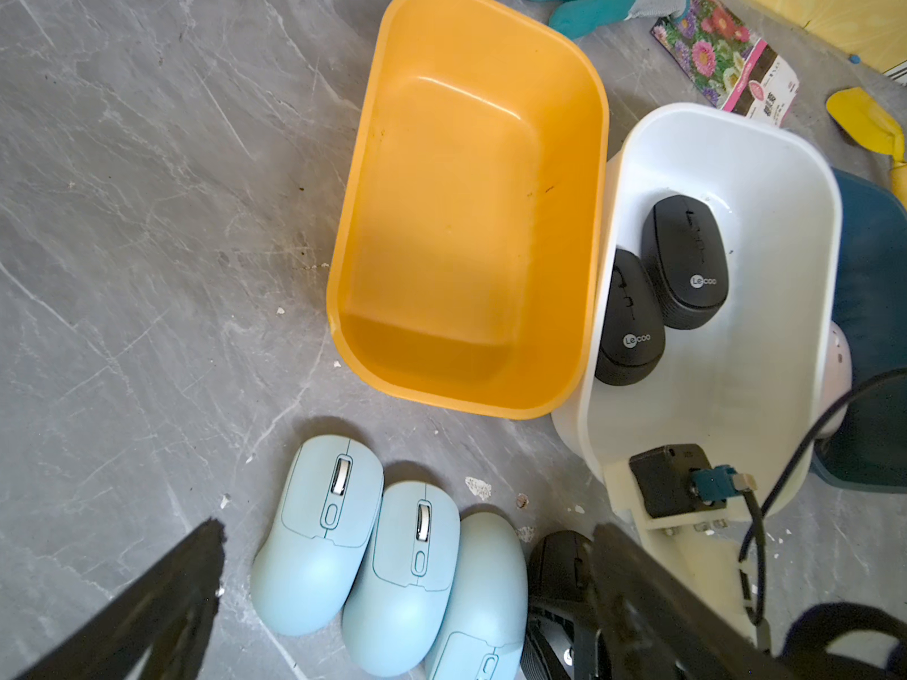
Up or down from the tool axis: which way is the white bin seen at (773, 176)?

Up

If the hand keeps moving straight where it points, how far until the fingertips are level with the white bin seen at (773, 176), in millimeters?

About 254 mm

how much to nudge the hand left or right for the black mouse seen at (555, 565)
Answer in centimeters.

10.5 cm to the right

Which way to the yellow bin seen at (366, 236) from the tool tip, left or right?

Left

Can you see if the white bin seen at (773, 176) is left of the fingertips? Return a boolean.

False

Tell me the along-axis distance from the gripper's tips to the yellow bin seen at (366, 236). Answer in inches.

About 8.2 in

